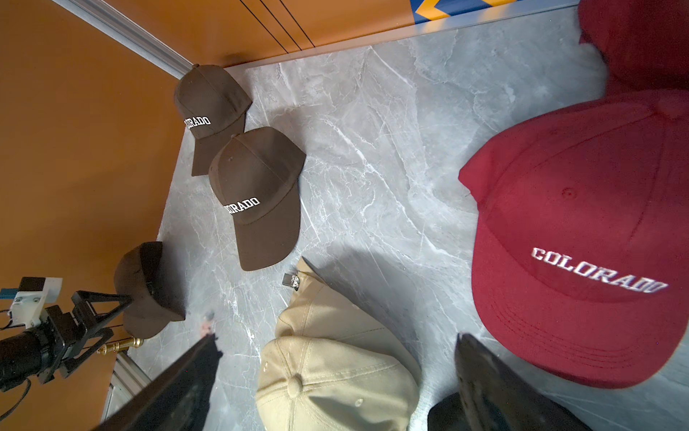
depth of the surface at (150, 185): 62.1 cm
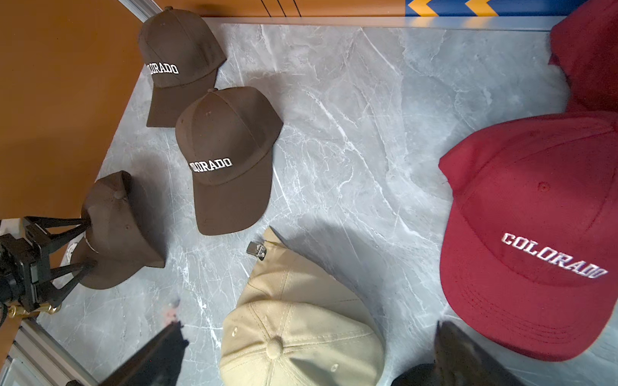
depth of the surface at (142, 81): 61.3 cm
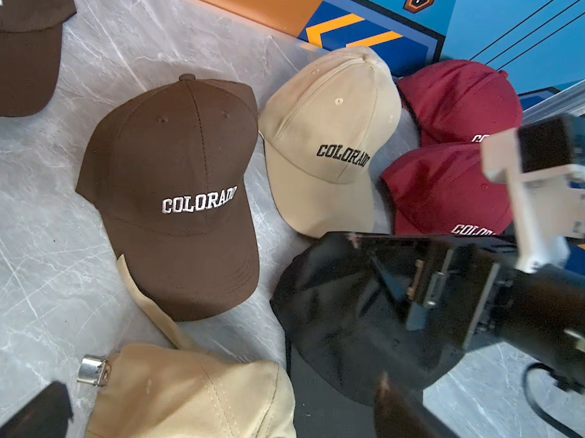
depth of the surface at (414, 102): 61.2 cm
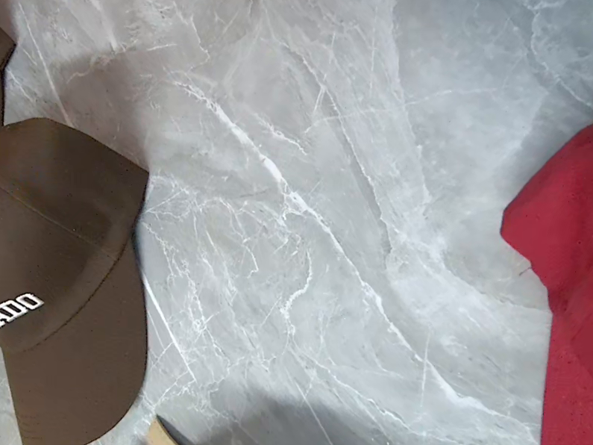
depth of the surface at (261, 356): 32.3 cm
